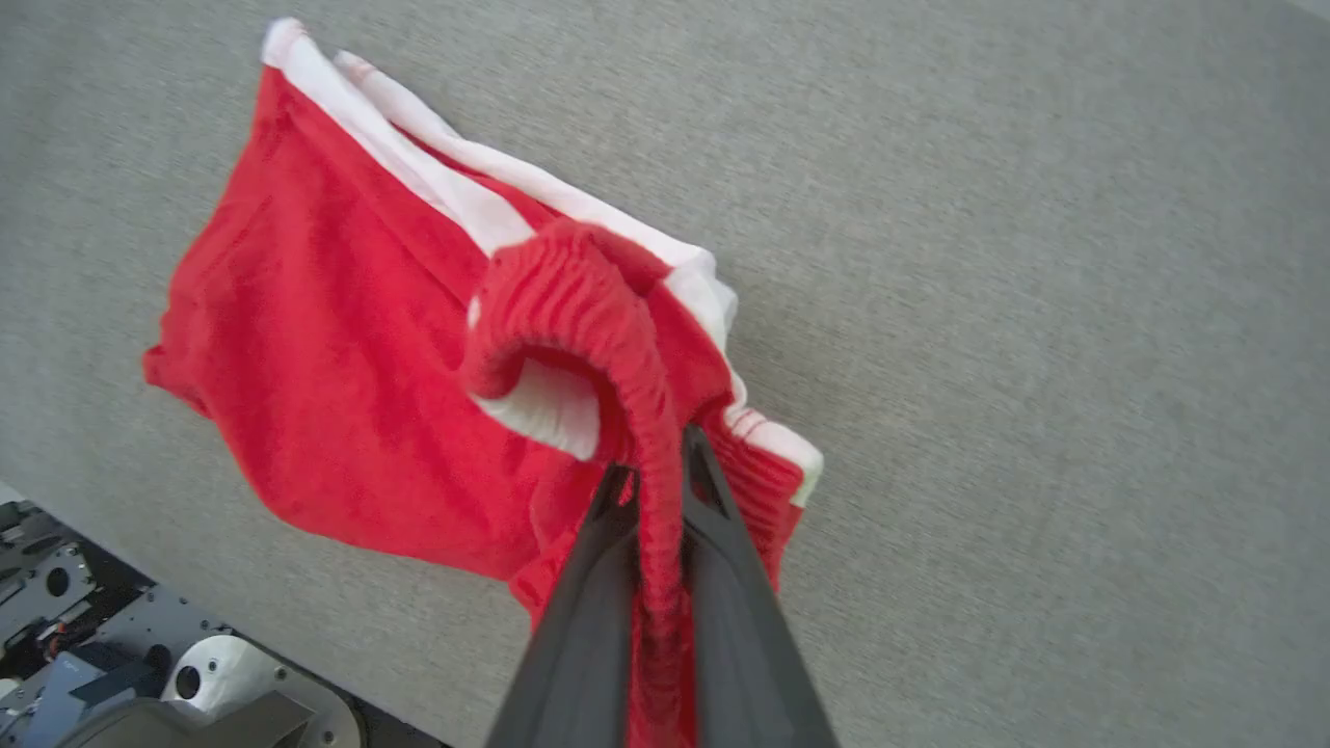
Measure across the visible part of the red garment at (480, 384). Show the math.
Actual size ≈ 15.3 cm
Edge pixels: (387, 552), (587, 195)
Size in pixels = √((587 − 387)² + (552 − 195)²) = 409 px
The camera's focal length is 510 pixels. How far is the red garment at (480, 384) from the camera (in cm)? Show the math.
Depth = focal length × actual size ÷ size in pixels = 510 × 15.3 ÷ 409 = 19.1 cm
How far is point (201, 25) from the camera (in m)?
0.222
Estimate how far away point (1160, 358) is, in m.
0.199
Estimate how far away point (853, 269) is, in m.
0.203
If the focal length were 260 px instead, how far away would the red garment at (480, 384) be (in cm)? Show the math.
Depth = focal length × actual size ÷ size in pixels = 260 × 15.3 ÷ 409 = 9.7 cm
